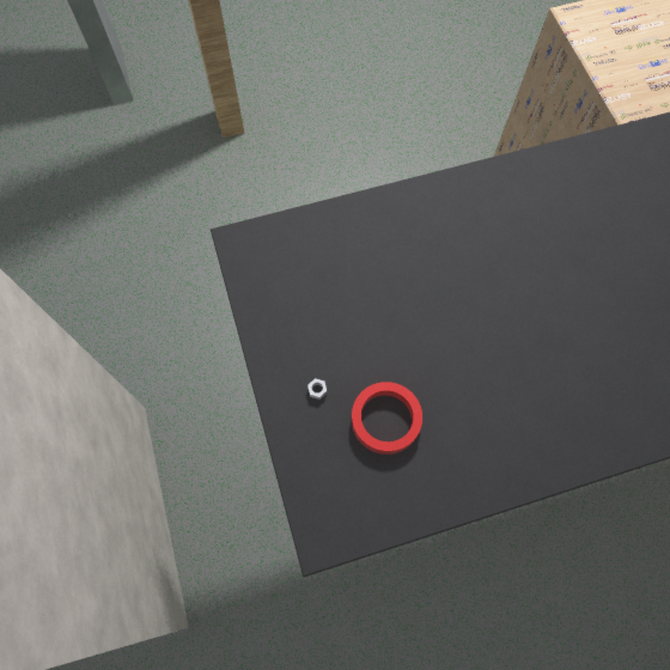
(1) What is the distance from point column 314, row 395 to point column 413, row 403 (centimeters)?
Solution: 14.6
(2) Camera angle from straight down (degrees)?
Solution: 22
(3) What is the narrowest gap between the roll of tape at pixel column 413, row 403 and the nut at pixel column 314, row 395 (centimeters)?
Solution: 4.5
